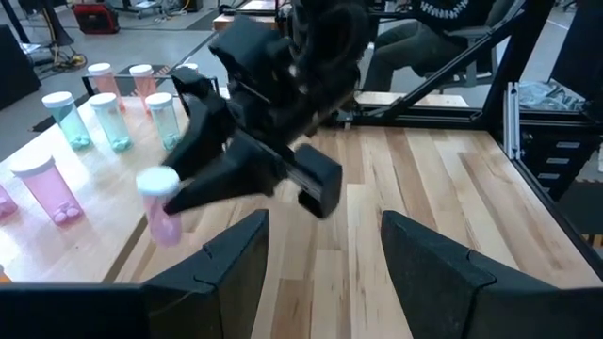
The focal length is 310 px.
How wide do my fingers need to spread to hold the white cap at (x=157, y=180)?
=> Roughly 2.9 centimetres.
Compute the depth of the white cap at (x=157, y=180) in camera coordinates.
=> Estimated at 20.7 centimetres.
